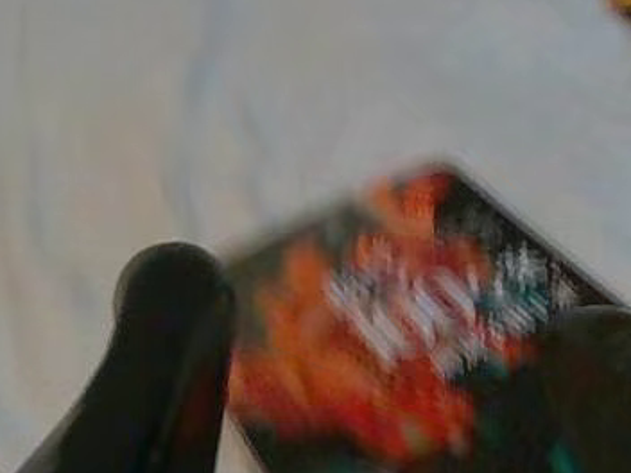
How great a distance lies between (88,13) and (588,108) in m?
0.282

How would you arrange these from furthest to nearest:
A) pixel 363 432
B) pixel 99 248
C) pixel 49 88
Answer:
1. pixel 49 88
2. pixel 99 248
3. pixel 363 432

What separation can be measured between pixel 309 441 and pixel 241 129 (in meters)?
0.172

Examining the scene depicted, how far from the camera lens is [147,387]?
7.2cm

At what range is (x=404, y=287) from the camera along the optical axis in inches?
10.46

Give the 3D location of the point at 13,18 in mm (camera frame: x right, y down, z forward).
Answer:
(-172, -124, 425)

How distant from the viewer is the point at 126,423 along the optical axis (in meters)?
0.067

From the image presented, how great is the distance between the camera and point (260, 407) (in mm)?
230

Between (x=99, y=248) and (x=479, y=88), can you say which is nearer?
(x=99, y=248)

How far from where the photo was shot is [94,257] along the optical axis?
0.937 feet

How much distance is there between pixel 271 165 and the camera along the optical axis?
325 mm

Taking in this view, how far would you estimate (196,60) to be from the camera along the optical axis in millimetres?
391

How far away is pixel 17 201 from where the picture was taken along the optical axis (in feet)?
1.013

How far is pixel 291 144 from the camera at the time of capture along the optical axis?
0.338 meters

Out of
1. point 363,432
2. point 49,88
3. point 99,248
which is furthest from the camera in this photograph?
point 49,88

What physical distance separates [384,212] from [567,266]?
0.073 m

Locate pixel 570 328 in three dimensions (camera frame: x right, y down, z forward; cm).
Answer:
(3.4, 1.2, 9.6)

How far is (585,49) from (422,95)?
106mm

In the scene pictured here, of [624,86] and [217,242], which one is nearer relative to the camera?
[217,242]

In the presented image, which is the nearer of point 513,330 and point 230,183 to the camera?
point 513,330

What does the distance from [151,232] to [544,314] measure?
15.4 centimetres

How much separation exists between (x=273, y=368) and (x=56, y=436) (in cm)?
17.6

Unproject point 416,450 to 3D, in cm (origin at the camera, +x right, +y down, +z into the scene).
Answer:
(3.0, 6.5, 21.7)
